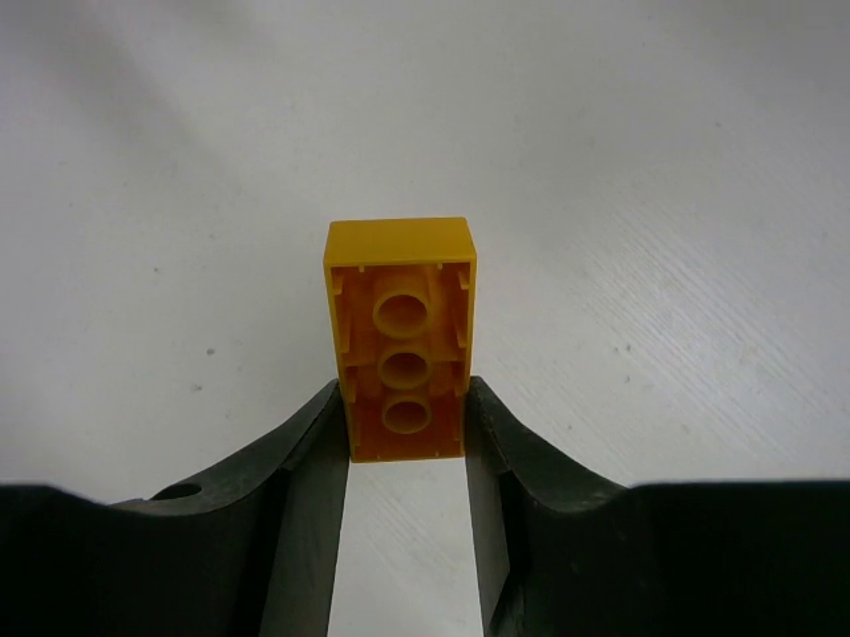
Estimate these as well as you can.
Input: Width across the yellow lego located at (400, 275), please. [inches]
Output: 1.2 inches
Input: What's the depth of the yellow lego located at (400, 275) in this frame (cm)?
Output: 11.2 centimetres
